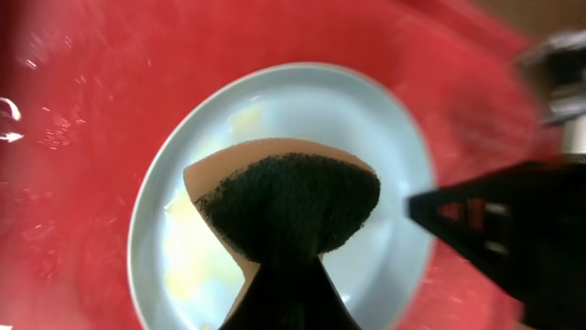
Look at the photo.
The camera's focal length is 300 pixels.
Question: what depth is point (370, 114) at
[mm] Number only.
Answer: 194

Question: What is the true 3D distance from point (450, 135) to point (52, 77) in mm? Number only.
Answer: 247

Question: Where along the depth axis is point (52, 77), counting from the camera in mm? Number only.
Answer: 125

